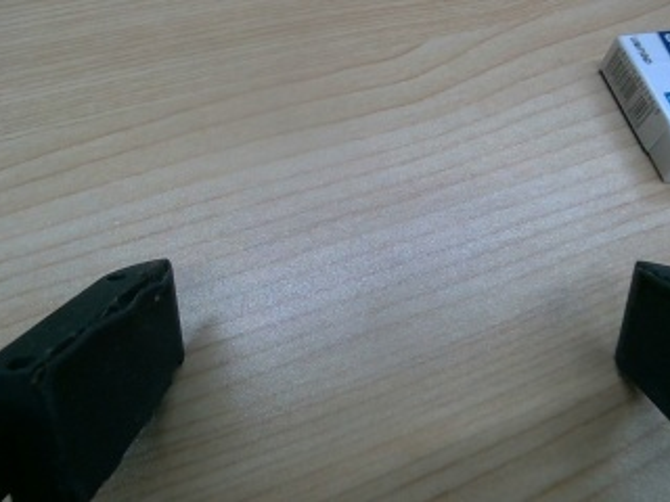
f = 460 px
what is distance of the spot at 572,122 to the camera
Use meters.
0.123

How far from the spot at 572,122 is the spot at 532,270? Use meters.
0.049

How far away from the viewer does the spot at 271,272 sit? Use meters.
0.105

What's the z-distance of the spot at 532,270 from the camera? Use meters.
0.103

closest to cam between the spot at 574,155 and the spot at 585,471?
spot at 585,471

In this picture, how far from the camera is the spot at 101,155? Use meters.
0.122

How far away does the spot at 430,394 sit from the point where this was shot? Use meters.
0.092

